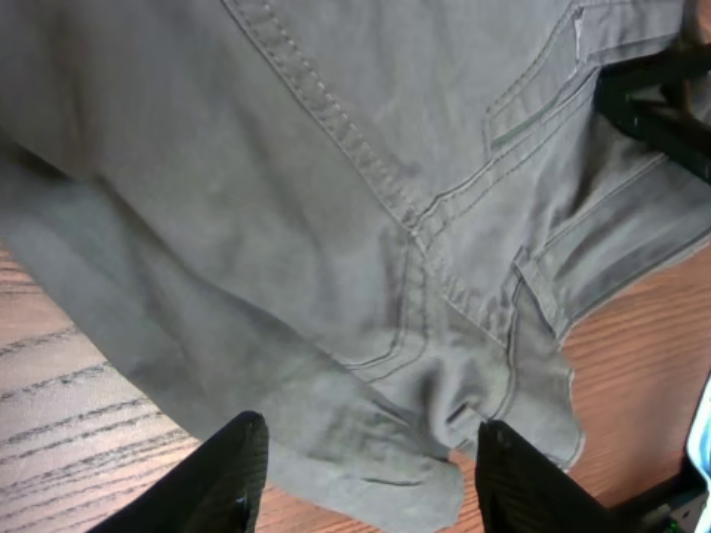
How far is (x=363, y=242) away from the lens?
0.600 feet

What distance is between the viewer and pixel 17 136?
0.416 feet

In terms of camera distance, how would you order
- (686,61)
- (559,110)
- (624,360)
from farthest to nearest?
(624,360) > (559,110) > (686,61)

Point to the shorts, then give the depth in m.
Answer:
(388,267), 0.192 m

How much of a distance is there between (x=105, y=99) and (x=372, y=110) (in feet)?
0.279

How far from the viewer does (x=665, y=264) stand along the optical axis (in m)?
0.281

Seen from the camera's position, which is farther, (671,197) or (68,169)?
(671,197)

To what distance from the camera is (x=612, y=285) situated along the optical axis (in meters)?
0.275

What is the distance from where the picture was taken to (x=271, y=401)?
17.4 cm

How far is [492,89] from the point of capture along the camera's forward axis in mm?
200

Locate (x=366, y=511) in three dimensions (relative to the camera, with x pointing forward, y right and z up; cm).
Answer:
(19.6, 0.5, -10.1)

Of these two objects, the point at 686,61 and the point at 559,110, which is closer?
the point at 686,61

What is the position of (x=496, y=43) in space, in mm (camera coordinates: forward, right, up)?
(195, 58, 92)

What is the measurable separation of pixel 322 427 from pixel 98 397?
77 millimetres

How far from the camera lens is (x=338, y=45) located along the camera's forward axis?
16.2cm

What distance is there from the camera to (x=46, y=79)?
0.415ft

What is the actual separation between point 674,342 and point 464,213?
0.279 metres

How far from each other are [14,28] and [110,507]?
0.152 metres
